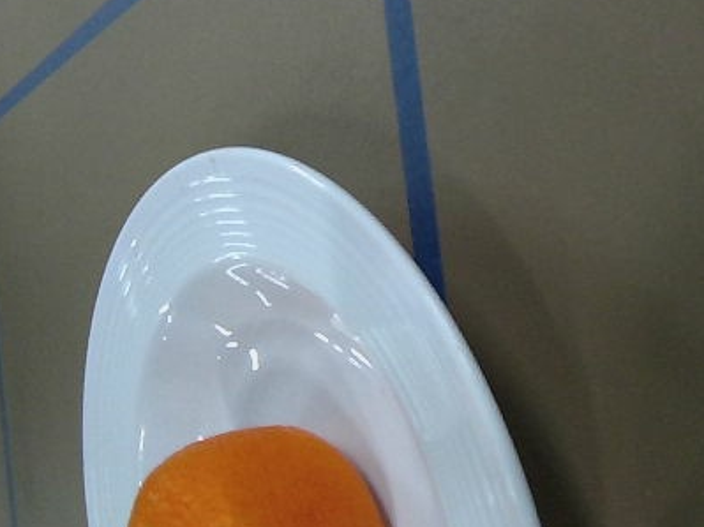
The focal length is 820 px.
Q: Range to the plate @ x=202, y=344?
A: 25.8 centimeters
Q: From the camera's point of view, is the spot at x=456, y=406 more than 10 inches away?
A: No
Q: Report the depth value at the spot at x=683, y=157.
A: 15.2 centimeters
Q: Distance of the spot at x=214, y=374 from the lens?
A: 26.0 centimeters
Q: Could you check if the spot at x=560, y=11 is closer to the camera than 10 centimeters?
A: No
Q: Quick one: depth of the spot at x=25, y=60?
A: 44.9 centimeters
